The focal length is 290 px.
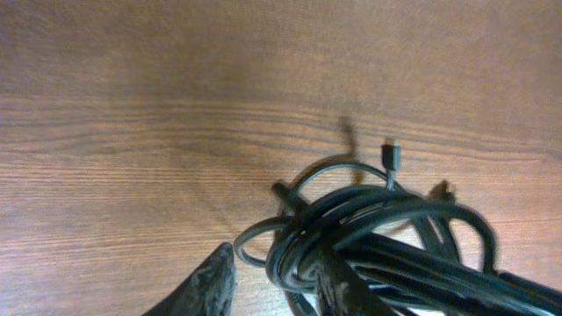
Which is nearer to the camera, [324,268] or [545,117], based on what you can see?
[324,268]

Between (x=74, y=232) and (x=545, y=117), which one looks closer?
(x=74, y=232)

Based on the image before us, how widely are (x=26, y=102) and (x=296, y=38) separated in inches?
7.57

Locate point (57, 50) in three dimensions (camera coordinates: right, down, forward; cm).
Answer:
(-14.3, -6.9, 18.0)

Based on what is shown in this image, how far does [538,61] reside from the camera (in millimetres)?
346

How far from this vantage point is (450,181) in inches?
11.78

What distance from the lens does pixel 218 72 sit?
21.5 centimetres

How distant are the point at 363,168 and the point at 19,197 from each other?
253 mm

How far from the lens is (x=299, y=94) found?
238mm

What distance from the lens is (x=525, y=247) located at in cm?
34.5

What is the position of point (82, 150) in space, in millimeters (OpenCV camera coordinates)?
(-131, -5, 186)

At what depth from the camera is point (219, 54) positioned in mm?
215

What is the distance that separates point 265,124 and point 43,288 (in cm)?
18.4

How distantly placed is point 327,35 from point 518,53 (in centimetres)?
25.5

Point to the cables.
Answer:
[386, 229]

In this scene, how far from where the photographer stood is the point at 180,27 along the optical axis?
0.672ft

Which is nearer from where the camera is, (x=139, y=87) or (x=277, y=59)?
(x=139, y=87)

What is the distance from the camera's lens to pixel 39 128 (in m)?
0.178
